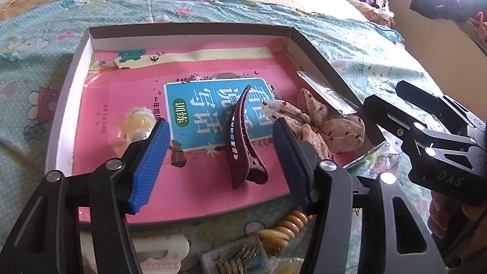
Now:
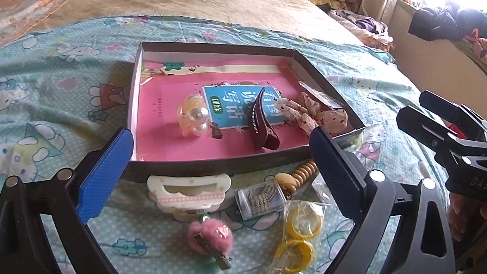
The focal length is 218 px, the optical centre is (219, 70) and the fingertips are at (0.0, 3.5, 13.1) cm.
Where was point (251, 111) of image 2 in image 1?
[230, 121]
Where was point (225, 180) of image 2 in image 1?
[181, 244]
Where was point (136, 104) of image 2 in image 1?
[74, 115]
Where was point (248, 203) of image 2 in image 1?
[216, 271]
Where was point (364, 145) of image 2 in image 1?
[379, 160]
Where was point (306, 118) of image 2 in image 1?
[308, 132]
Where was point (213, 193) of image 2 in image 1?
[163, 261]
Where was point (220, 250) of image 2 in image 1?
out of view
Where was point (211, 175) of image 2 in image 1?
[161, 234]
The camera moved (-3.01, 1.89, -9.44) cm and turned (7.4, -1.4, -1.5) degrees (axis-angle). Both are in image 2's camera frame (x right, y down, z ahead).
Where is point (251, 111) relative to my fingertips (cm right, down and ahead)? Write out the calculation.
Match in image 1: (230, 121)
Lens distortion: small
With the camera's turn undone = (230, 121) rotated by (-7.4, 1.4, 1.5) degrees = (234, 152)
Disparity in y = 152 - 111 = 41 px
Pixels from centre = 152 - 70 = 82 px
Depth = (focal length * move down - pixels from centre * move ahead) / disparity = (218 * 1.89 - 82 * (-9.44)) / 41 = (412.02 - (-774.08)) / 41 = 1186.1 / 41 = 28.9 cm
Right of the camera ≈ 4.3 cm
Down from the camera ≈ 5.7 cm
From the fingertips = (right, down, depth) - fingertips = (4.3, 5.7, 28.9) - (0.0, 3.5, 13.1) = (4.3, 2.2, 15.8) cm
Between the fingers? no
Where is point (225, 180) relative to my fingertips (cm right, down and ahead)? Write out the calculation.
Match in image 1: (181, 244)
Lens distortion: too large to triangulate
Depth ≈ 18.2 cm
Right of the camera ≈ 0.5 cm
Down from the camera ≈ 10.1 cm
From the fingertips = (right, down, depth) - fingertips = (0.5, 10.1, 18.2) - (0.0, 3.5, 13.1) = (0.5, 6.6, 5.1) cm
Between the fingers? no
